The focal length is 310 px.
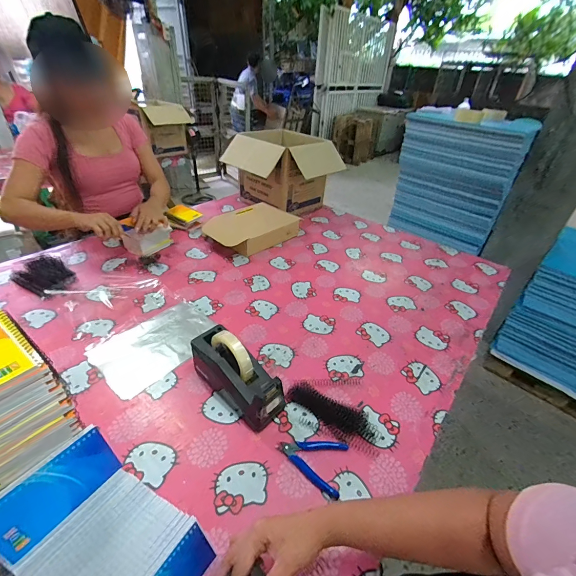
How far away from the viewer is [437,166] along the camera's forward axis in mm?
1756

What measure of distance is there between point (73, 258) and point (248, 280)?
1.876ft

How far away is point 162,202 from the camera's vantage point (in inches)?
43.07

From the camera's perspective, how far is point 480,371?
176.4 cm

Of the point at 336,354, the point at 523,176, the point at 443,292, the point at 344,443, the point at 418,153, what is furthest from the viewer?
the point at 418,153

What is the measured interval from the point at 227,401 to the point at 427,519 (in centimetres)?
38.2

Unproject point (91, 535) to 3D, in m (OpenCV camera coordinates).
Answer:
(-0.239, 0.302, 0.373)

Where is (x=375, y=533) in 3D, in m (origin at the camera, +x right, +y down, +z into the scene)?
(0.098, 0.276, 0.345)

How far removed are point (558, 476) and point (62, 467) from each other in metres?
1.835

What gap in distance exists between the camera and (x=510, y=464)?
4.499ft

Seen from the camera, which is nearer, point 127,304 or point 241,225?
point 127,304

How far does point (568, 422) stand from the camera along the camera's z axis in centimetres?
152.9

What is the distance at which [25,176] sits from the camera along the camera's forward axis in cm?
91.2

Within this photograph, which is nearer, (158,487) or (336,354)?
(158,487)

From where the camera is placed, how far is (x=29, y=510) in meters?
0.354

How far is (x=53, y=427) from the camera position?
14.01 inches

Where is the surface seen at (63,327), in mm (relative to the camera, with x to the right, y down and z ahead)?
(-534, 95, 731)

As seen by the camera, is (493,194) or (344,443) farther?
(493,194)

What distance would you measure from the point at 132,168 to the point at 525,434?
2117 mm

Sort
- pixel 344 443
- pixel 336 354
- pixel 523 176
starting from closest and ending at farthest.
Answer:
pixel 344 443, pixel 336 354, pixel 523 176

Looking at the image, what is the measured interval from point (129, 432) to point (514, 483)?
160.7 cm

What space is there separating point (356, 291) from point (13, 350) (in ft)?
2.594

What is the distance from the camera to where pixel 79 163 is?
1.022 meters
